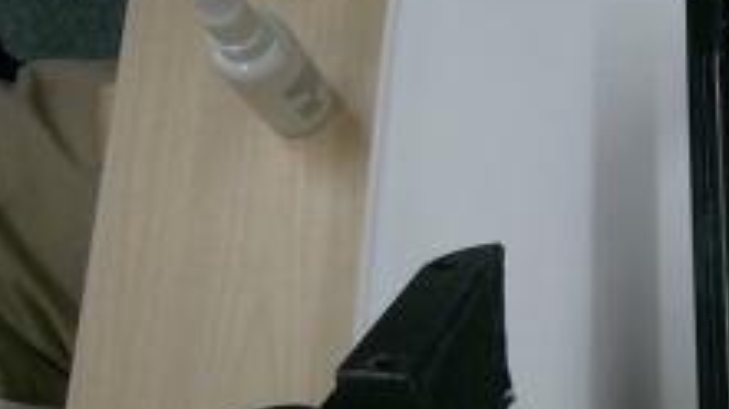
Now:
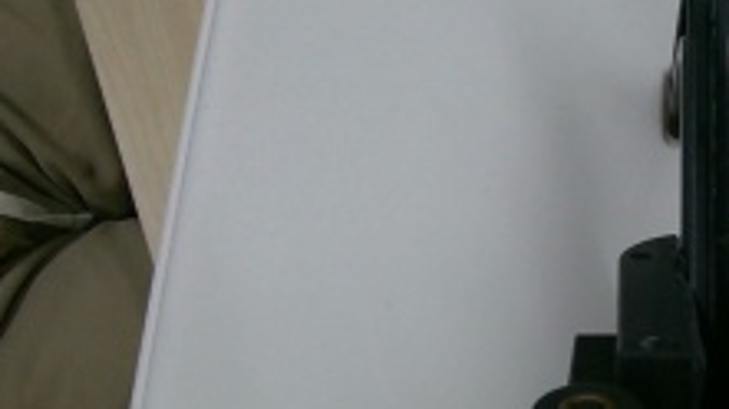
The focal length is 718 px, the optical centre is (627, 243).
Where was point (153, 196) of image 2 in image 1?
out of view
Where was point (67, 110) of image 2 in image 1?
hidden
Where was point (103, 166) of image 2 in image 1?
hidden
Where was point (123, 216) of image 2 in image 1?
out of view
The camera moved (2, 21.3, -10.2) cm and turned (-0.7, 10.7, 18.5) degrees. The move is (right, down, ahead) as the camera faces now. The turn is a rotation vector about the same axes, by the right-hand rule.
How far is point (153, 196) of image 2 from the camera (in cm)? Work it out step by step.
Same point in image 1: out of view, so can't triangulate
Estimated depth ≈ 32.7 cm
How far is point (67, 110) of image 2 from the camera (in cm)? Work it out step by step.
Same point in image 1: hidden, so can't triangulate
Estimated depth ≈ 43.5 cm
